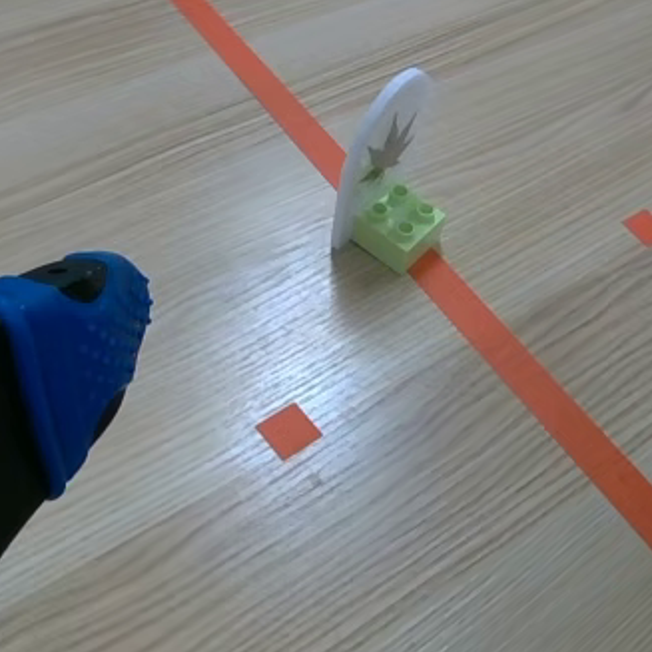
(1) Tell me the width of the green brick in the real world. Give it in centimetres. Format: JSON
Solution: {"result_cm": 3.6}
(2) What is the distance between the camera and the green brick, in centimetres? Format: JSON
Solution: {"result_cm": 36.6}
